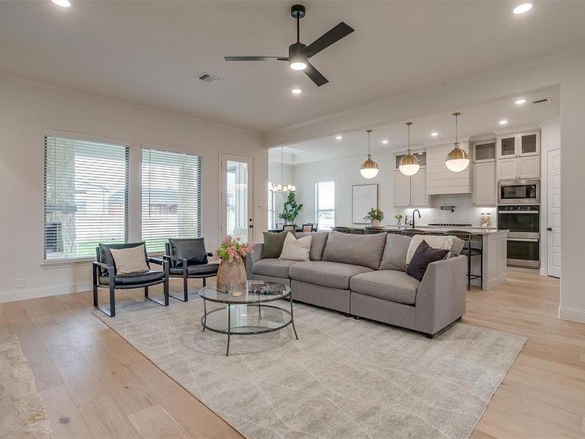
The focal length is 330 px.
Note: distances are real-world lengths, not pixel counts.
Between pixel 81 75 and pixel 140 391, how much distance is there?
3.99m

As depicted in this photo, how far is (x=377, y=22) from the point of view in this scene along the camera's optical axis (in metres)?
2.96

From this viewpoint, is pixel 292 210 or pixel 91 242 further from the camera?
pixel 292 210

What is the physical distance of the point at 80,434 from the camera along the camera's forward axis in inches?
69.0

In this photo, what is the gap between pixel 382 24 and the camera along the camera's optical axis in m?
2.99

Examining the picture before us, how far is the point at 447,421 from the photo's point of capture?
5.97 ft

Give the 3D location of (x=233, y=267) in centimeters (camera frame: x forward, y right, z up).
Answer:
(323, -58, -47)

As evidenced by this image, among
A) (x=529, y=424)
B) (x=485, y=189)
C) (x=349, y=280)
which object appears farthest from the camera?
(x=485, y=189)

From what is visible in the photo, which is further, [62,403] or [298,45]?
[298,45]

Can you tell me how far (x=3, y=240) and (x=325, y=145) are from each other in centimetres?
651

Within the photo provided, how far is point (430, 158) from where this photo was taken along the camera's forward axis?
7814mm

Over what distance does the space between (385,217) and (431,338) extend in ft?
20.6

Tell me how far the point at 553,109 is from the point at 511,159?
1.50m

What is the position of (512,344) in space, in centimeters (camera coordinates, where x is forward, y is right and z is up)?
(288, 198, -112)

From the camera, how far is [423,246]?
3.45 meters

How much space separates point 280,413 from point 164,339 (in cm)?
158

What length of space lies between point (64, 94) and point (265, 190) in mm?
3787

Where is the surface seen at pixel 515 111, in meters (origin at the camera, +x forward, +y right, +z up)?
(5.42, 3.78, 1.82)

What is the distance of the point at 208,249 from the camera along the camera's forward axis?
6295mm

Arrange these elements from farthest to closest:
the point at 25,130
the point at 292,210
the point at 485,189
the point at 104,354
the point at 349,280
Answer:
the point at 292,210 > the point at 485,189 > the point at 25,130 > the point at 349,280 > the point at 104,354

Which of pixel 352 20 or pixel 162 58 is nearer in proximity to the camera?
pixel 352 20

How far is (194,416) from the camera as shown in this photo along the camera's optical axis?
1.91m

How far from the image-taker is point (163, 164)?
5.78 metres
